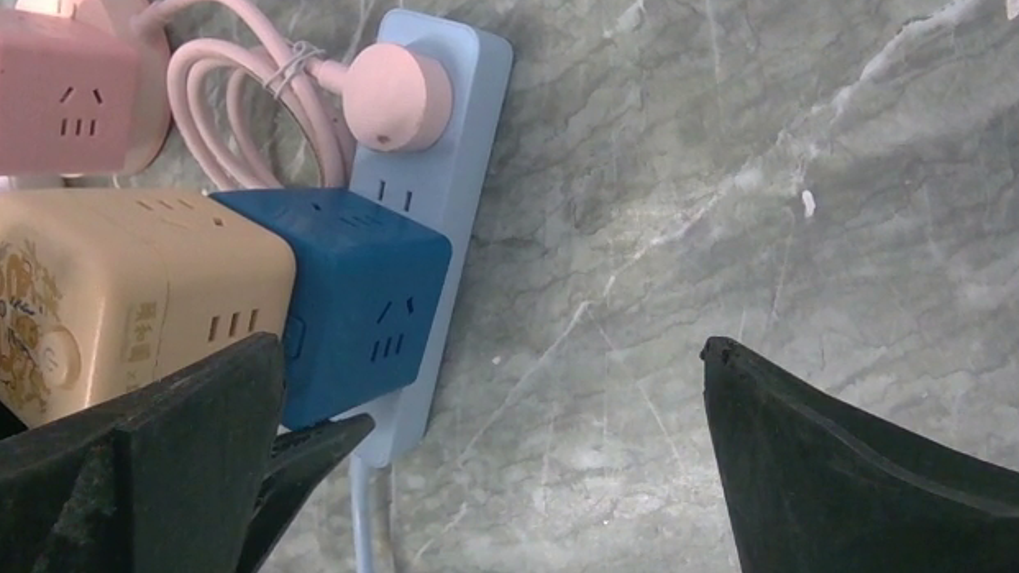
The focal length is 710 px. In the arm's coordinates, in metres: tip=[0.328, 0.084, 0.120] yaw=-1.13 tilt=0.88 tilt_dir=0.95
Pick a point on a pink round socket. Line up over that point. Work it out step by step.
Pink round socket: pixel (396, 92)
Spot straight below the gripper: (668, 276)
Gap right in the image ~ -0.077 m
Gap up in the image ~ 0.061 m
Image right, in the arm's axes = (cos(yaw), sin(yaw)) = (cos(-1.13), sin(-1.13)) = (0.427, -0.904)
Image up, in the arm's axes = (-sin(yaw), cos(yaw)) = (0.904, 0.427)
Move = gap right * image right + gap up * image up = -0.077 * (0.427, -0.904) + 0.061 * (0.904, 0.427) = (0.022, 0.096) m
Target = tip + move = (0.328, 0.084) + (0.022, 0.096) = (0.350, 0.180) m
Distance to move = sqrt(0.022**2 + 0.096**2) = 0.098 m
Lined up before moving (within 0.02 m)? 0.098 >= 0.02, so no
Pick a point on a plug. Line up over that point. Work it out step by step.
Plug: pixel (373, 260)
Spot straight below the gripper: (668, 276)
Gap right in the image ~ -0.070 m
Gap up in the image ~ 0.009 m
Image right, in the arm's axes = (cos(yaw), sin(yaw)) = (cos(-1.13), sin(-1.13)) = (0.427, -0.904)
Image up, in the arm's axes = (-sin(yaw), cos(yaw)) = (0.904, 0.427)
Move = gap right * image right + gap up * image up = -0.070 * (0.427, -0.904) + 0.009 * (0.904, 0.427) = (-0.022, 0.067) m
Target = tip + move = (0.328, 0.084) + (-0.022, 0.067) = (0.306, 0.151) m
Distance to move = sqrt((-0.022)**2 + 0.067**2) = 0.071 m
Lined up before moving (within 0.02 m)? 0.071 >= 0.02, so no
